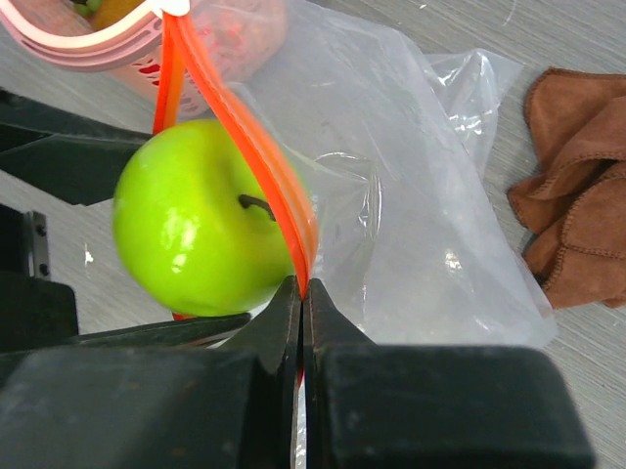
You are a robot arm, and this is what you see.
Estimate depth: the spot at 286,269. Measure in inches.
5.8 in
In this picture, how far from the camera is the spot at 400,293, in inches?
13.8 in
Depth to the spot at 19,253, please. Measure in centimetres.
16.9 cm
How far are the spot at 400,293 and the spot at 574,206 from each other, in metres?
0.159 m
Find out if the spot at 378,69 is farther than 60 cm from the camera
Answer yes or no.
no
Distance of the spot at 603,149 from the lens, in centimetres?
29.0 cm
